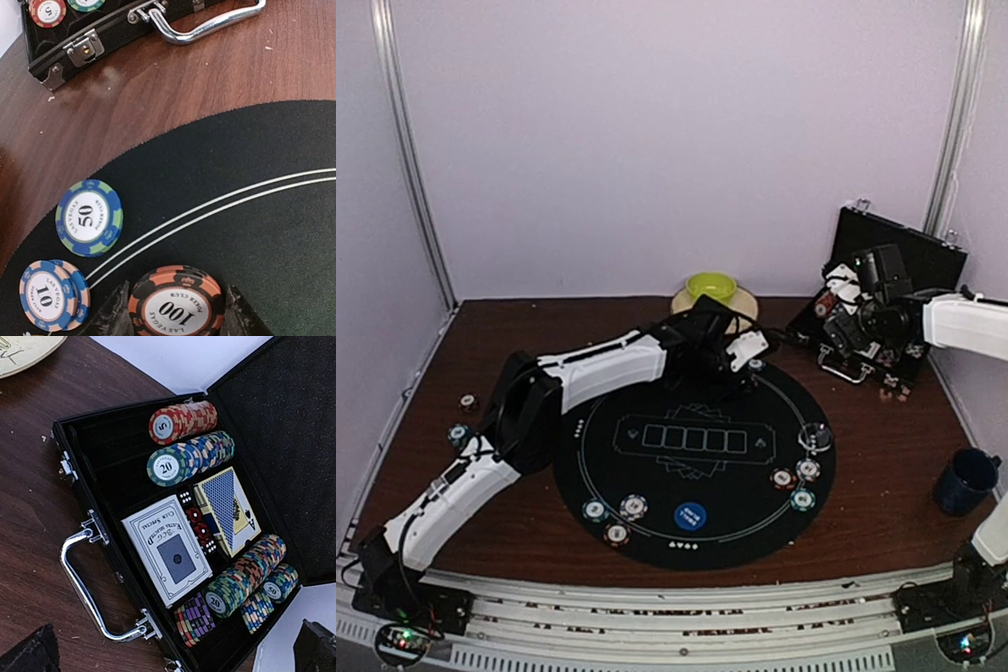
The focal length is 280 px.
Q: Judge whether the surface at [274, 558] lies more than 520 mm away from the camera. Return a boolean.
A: false
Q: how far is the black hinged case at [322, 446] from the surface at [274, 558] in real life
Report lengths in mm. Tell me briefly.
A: Around 141 mm, point to point.
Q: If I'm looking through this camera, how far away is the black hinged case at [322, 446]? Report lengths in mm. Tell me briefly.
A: 278 mm or so.
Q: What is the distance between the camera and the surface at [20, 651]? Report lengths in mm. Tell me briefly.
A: The camera is 72 mm from the surface at [20, 651].
